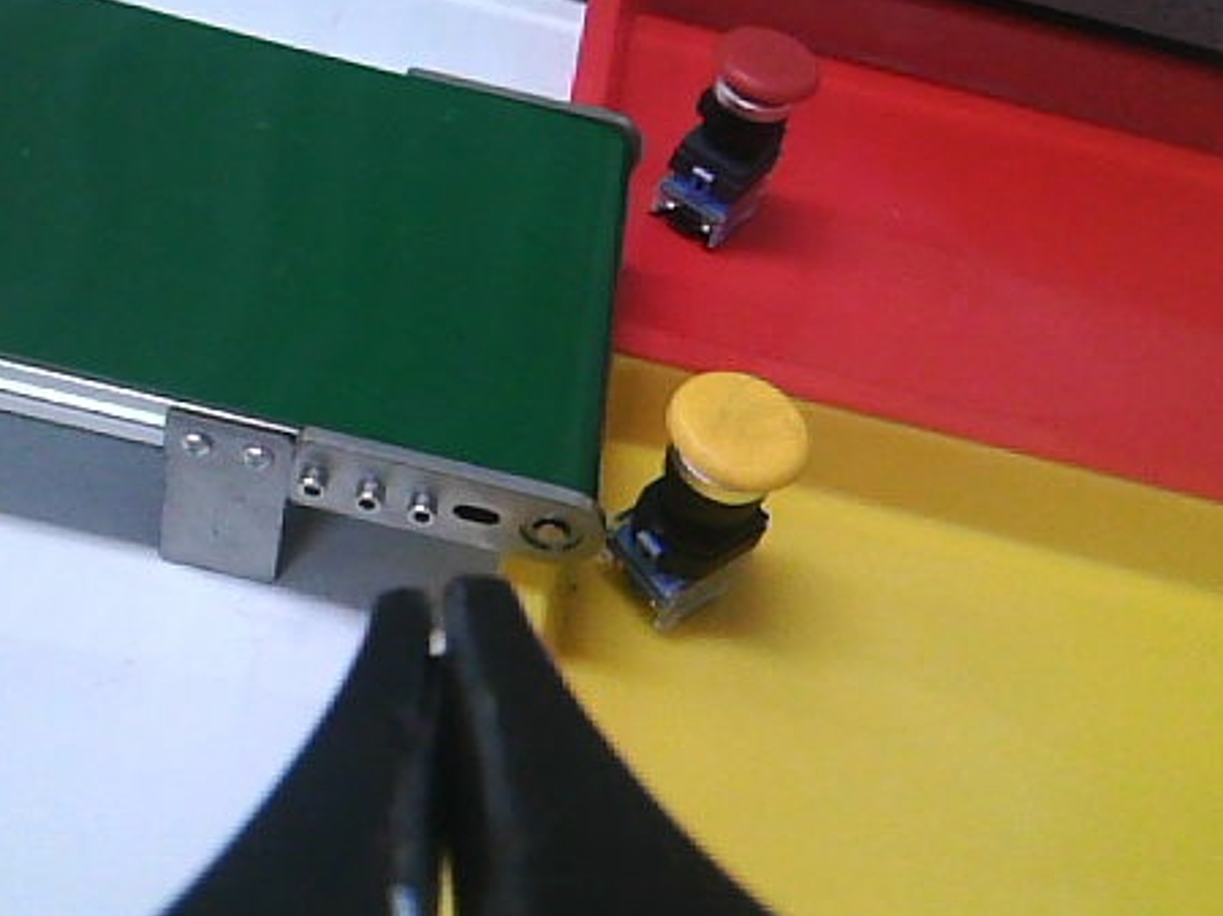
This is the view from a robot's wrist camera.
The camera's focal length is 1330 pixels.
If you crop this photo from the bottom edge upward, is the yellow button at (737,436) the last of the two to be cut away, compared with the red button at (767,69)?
no
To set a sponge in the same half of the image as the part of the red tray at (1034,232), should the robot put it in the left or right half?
right
